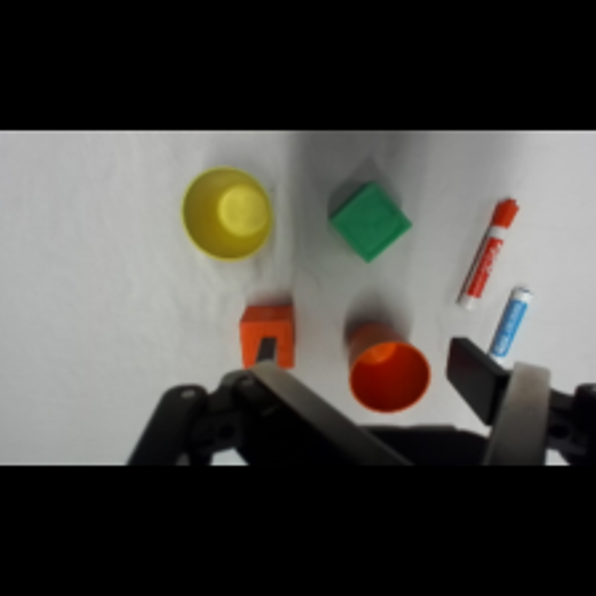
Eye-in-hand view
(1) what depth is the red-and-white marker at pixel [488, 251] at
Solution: 350mm
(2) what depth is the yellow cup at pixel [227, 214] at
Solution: 353mm
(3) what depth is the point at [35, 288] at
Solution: 382mm
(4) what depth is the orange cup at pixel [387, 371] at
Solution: 386mm
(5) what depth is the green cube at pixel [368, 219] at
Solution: 307mm
